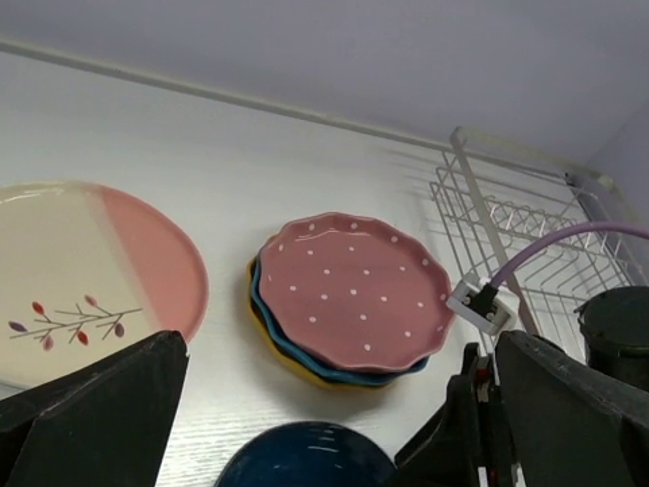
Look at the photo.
Range to the maroon-pink dotted plate? (Unit: mm) Roughly is fine. (Use "skip" if it's out of view.) 516 millimeters
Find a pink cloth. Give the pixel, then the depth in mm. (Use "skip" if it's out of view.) skip
